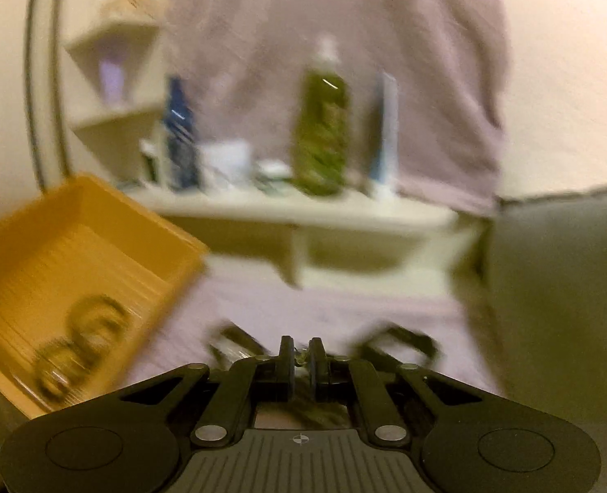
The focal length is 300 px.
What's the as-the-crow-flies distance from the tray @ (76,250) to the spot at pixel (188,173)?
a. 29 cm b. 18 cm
b
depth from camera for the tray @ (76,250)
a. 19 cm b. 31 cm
b
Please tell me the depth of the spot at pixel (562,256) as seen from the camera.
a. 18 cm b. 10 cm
a
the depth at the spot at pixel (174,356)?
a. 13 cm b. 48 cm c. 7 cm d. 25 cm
d
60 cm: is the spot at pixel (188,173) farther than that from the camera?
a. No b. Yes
a
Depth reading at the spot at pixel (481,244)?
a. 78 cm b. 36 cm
b
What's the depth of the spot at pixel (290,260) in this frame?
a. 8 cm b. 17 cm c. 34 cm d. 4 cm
c
